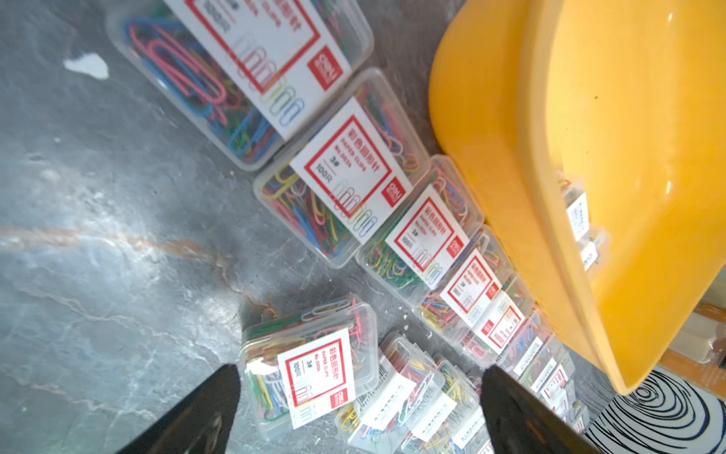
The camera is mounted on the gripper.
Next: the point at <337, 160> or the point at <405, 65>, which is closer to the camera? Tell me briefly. Going with the point at <337, 160>.
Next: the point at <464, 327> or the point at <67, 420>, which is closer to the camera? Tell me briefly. Going with the point at <67, 420>.
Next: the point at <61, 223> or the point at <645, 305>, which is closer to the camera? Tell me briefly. Going with the point at <61, 223>.
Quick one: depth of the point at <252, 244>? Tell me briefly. Roughly 0.122 m.
